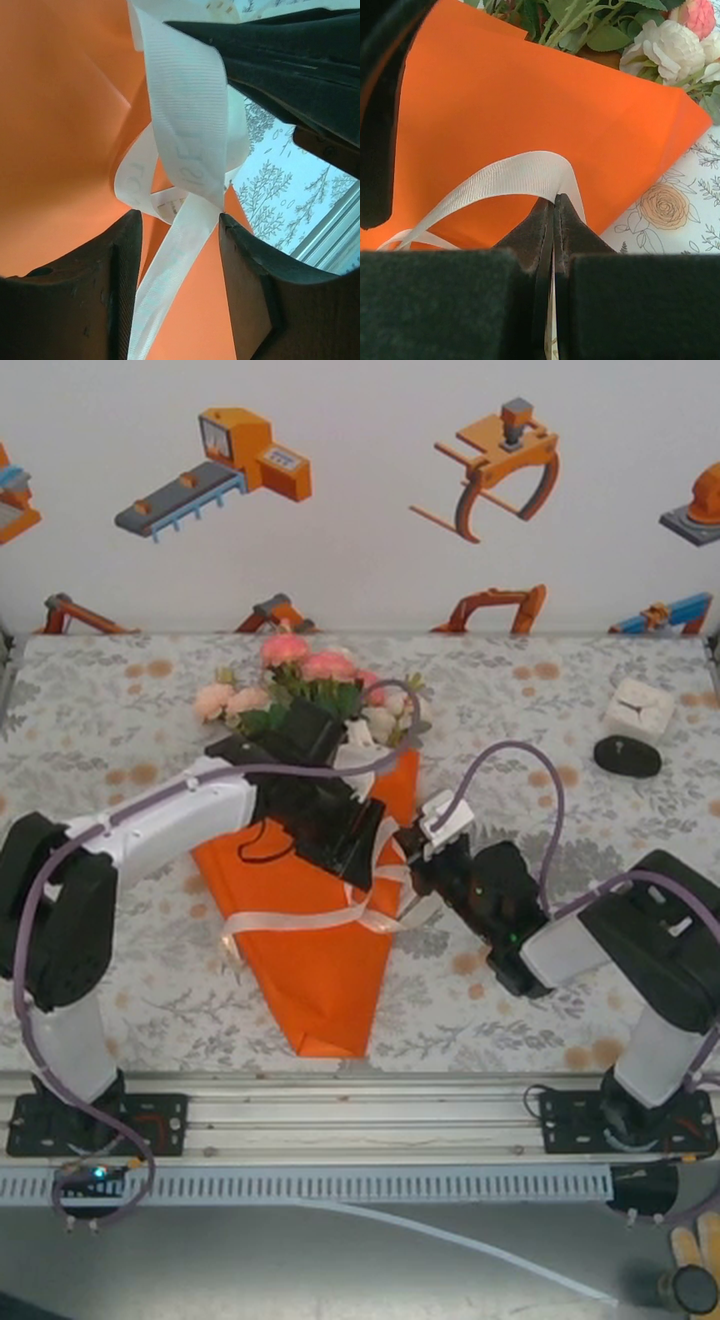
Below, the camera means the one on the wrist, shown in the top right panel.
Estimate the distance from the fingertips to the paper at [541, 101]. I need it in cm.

9.2 centimetres

